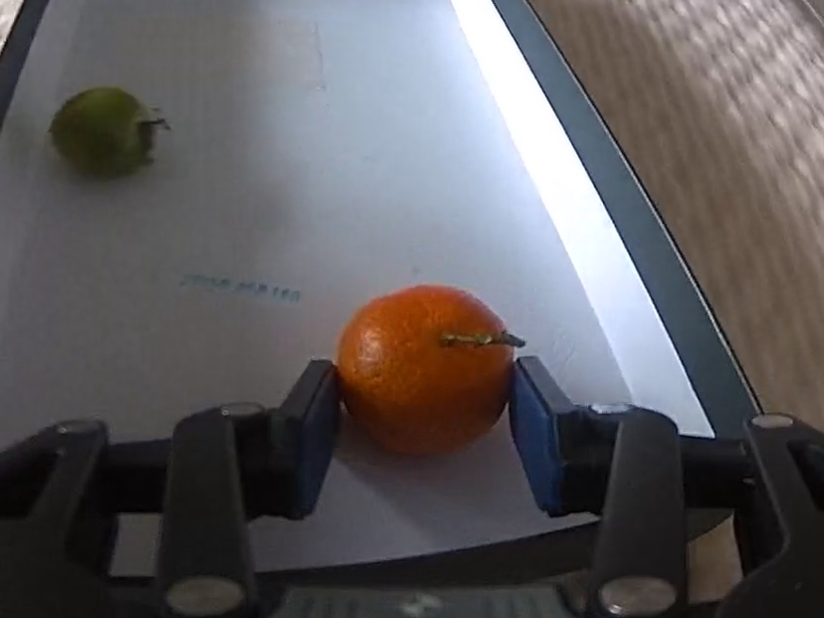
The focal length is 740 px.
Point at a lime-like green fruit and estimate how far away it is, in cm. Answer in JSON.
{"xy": [104, 135], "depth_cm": 20.8}
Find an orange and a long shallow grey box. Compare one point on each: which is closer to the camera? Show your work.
Orange: pixel (424, 369), depth ≈ 12.8 cm
Long shallow grey box: pixel (263, 172), depth ≈ 22.9 cm
Depths: 12.8 < 22.9
Answer: orange
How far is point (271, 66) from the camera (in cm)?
27.0
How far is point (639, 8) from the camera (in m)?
0.356
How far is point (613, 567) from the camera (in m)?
0.061
